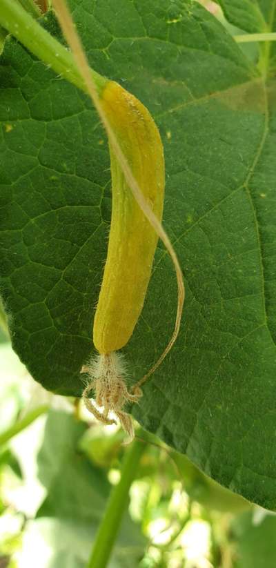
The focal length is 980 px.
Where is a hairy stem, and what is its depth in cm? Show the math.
Location: (115, 508)
Opposite edges: (94, 567), (139, 440)
Size in the image = √((139 - 94)² + (567 - 440)²) = 135 px
Physical size ≈ 4.4 cm
Distance = focal length · physical size / size in the image = 980 · 4.4 / 135 = 31.9 cm
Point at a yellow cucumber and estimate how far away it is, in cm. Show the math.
Location: (128, 219)
Opposite edges: (120, 348), (136, 99)
Size in the image = √((136 - 120)² + (348 - 99)²) = 250 px
Physical size ≈ 5.2 cm
Distance = focal length · physical size / size in the image = 980 · 5.2 / 250 = 20.4 cm
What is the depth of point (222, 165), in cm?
25.4
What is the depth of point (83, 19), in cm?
24.7
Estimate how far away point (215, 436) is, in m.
0.254
